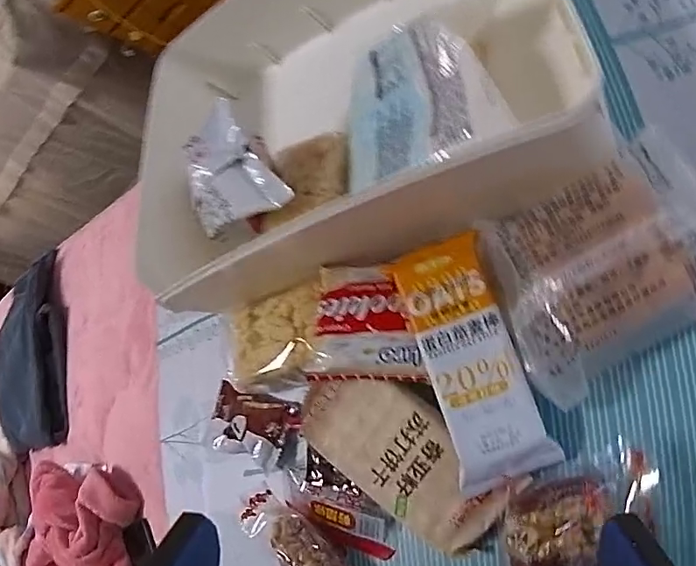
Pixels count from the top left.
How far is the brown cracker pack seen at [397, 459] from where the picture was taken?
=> ~26.4 centimeters
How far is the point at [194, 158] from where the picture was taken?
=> ~34.0 centimeters
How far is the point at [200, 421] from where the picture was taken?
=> ~41.4 centimeters
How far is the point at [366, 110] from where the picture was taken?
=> ~34.5 centimeters
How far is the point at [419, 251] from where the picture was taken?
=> ~27.4 centimeters
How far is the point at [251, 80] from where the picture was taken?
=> ~46.9 centimeters
